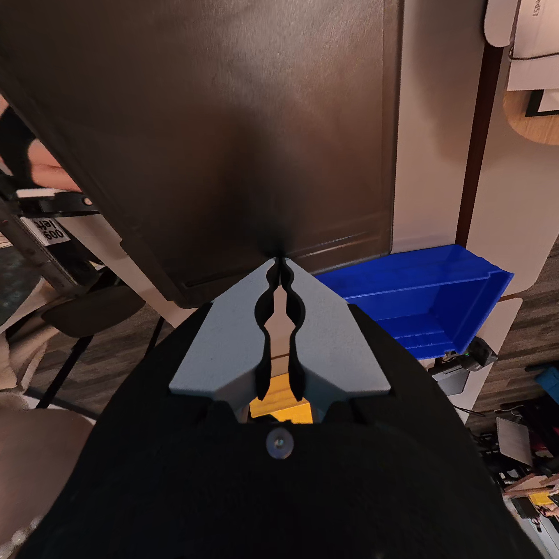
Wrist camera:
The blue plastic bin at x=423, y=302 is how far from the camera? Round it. about 51 centimeters
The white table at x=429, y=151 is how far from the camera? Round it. about 32 centimeters
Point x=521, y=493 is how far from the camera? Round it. about 317 centimeters
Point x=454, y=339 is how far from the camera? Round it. about 48 centimeters
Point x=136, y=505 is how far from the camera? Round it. about 4 centimeters
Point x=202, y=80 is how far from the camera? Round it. about 9 centimeters
